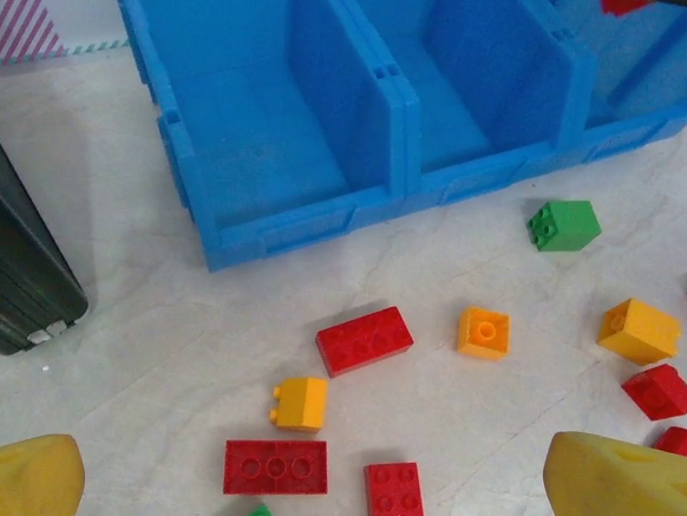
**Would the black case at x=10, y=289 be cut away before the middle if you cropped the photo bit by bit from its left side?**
yes

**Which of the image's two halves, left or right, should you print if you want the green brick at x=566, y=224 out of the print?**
left

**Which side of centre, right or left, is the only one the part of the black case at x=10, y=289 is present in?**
left

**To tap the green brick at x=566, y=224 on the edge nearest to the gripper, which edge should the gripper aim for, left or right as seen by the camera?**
left

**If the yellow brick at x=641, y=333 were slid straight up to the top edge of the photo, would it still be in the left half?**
no

